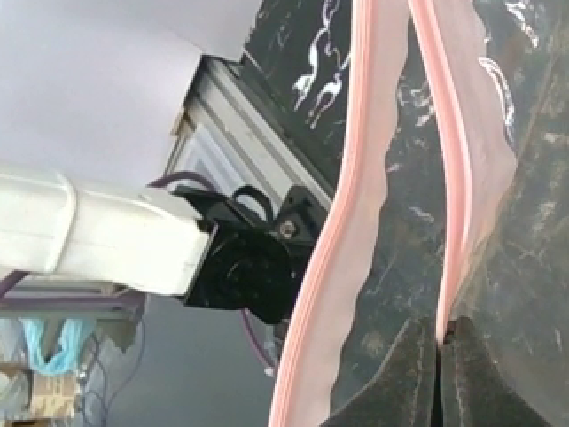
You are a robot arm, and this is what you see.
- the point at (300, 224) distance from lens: 67.8 cm
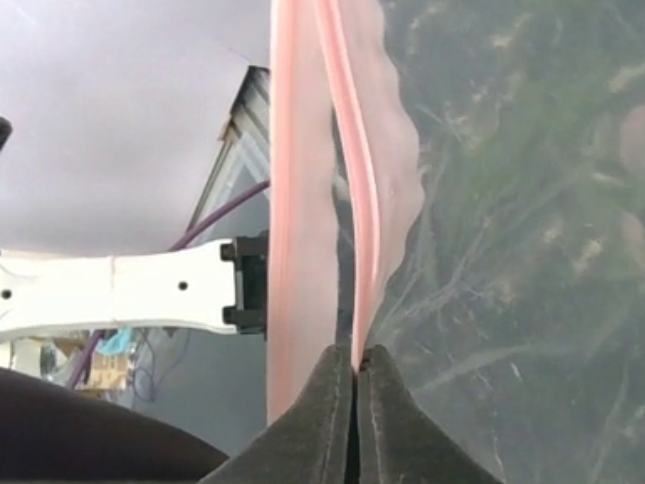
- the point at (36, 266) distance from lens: 52.2 cm
